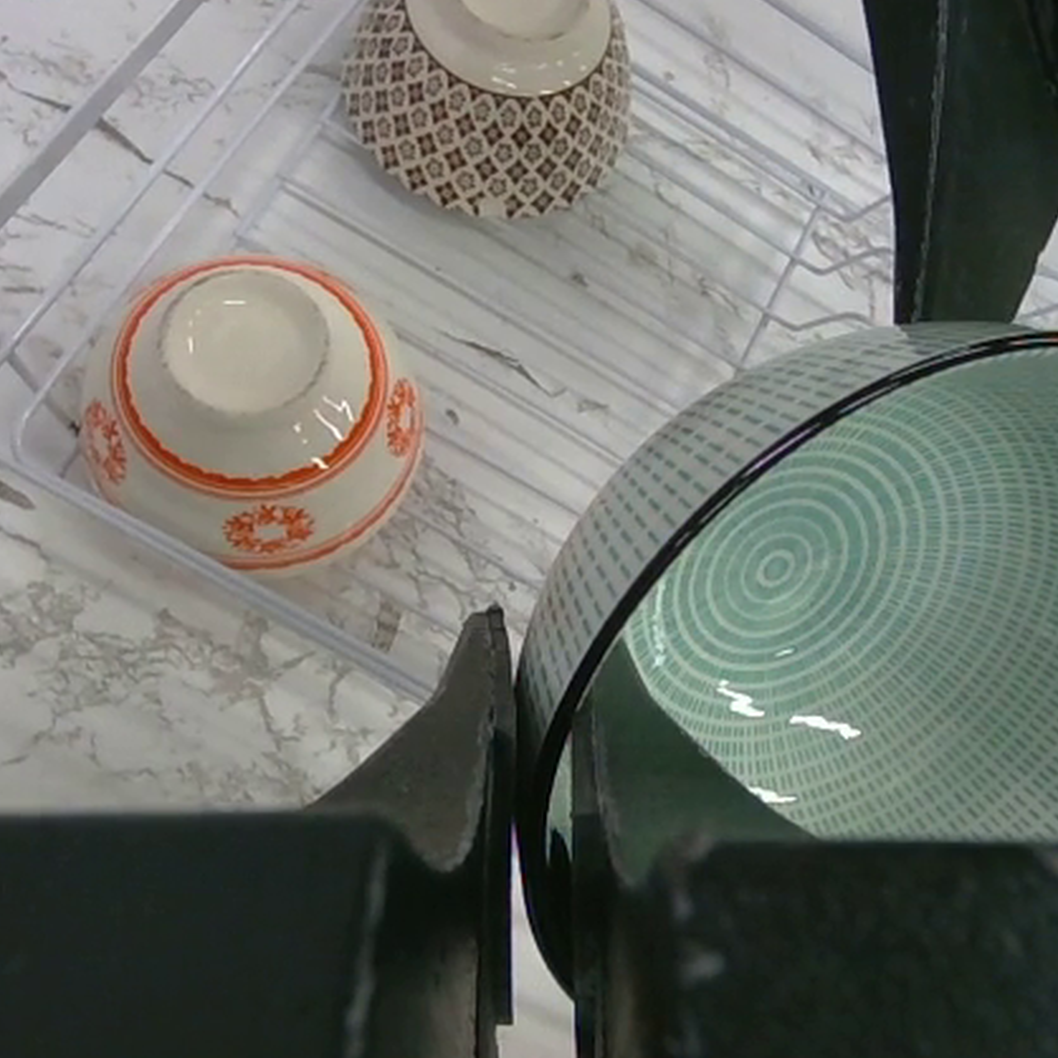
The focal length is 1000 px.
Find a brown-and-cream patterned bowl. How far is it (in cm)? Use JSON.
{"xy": [487, 72], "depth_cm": 34.1}
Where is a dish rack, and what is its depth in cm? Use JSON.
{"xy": [560, 332], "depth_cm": 40.7}
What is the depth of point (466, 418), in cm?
38.6
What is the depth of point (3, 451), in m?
0.338
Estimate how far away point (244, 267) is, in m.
0.315
